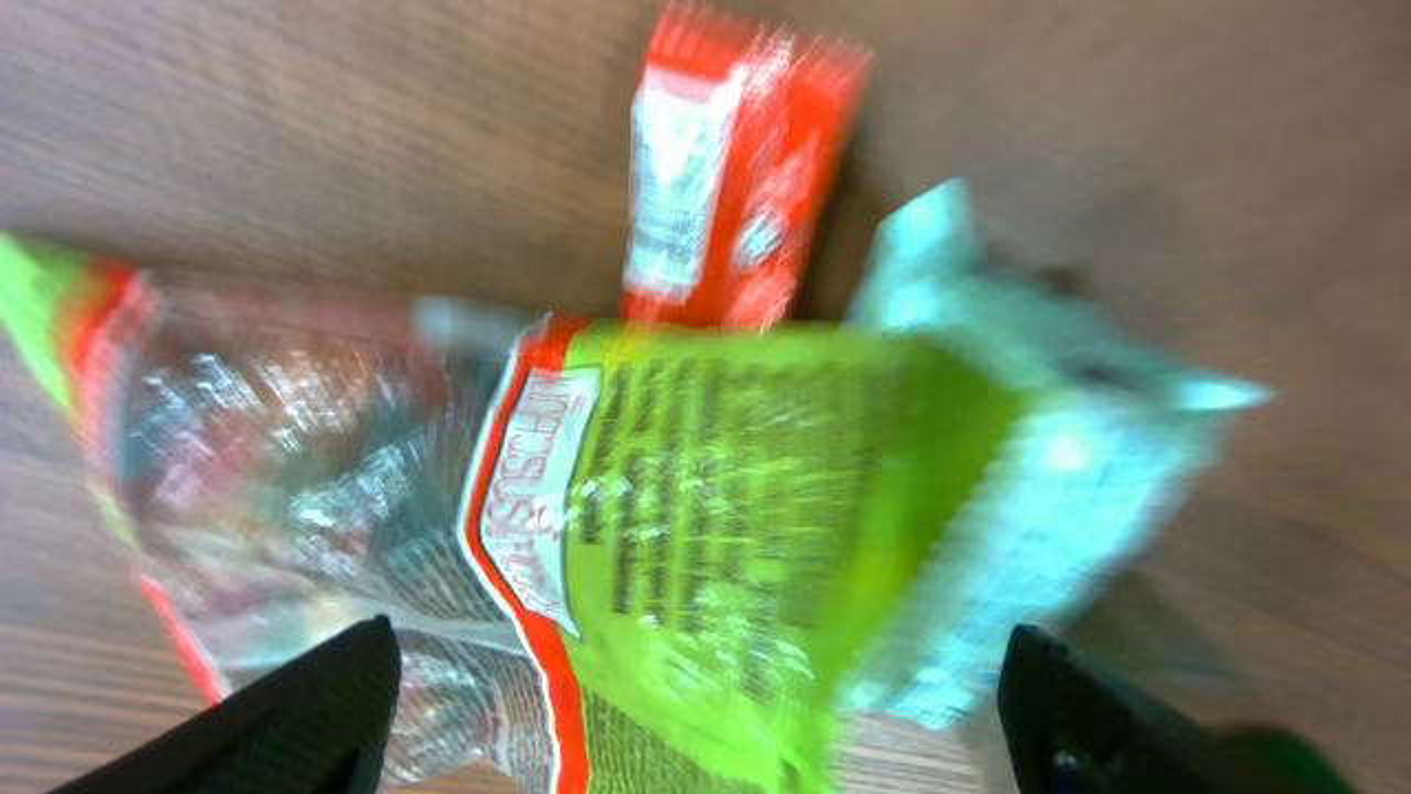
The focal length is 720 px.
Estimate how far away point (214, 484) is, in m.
0.124
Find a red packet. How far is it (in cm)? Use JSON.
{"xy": [746, 91], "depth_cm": 12.1}
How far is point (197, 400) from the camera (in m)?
0.122
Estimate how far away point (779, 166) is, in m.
0.128
